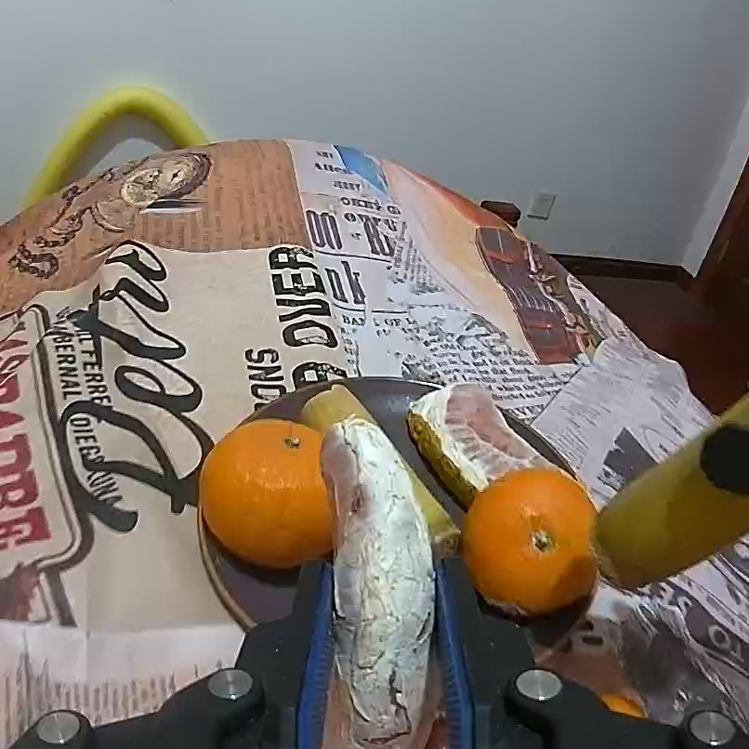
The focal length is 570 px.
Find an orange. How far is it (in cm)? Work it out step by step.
Pixel: (266, 497)
Edges: (254, 421), (276, 569)
Apparent size = √((276 - 254)² + (569 - 421)²) = 150 px
Actual size ≈ 6.2 cm
Distance = focal length · actual size / apparent size = 570 · 6.2 / 150 = 23.6 cm
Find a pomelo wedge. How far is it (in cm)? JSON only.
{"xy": [381, 575], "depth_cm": 10.4}
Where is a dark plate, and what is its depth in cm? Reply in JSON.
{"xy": [238, 593], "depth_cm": 22.4}
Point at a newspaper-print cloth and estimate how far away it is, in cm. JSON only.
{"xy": [89, 427], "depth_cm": 28.7}
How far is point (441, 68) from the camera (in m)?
1.275
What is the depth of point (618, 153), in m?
1.649
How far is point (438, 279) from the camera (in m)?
0.510
